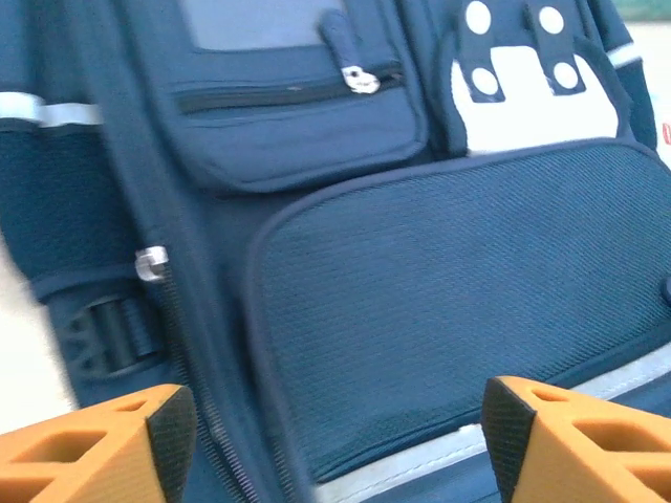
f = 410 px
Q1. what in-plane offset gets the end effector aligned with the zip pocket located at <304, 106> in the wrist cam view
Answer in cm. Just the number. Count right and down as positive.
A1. -1.6, -5.0

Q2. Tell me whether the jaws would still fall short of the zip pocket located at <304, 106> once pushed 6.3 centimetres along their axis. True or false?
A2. true

